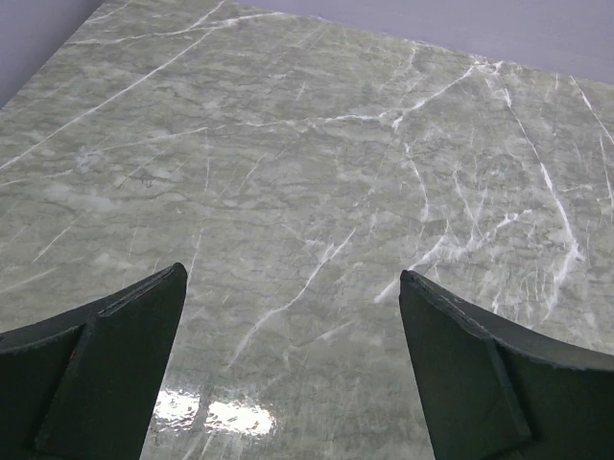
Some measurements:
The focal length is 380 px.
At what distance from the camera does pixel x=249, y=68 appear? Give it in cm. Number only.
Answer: 36.6
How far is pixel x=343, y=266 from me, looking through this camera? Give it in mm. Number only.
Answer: 259
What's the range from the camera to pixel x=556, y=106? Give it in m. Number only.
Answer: 0.402
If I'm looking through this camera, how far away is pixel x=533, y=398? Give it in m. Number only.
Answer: 0.062
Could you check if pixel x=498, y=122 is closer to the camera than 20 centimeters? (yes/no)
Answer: No.
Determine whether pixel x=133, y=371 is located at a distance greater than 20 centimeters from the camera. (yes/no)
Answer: No.
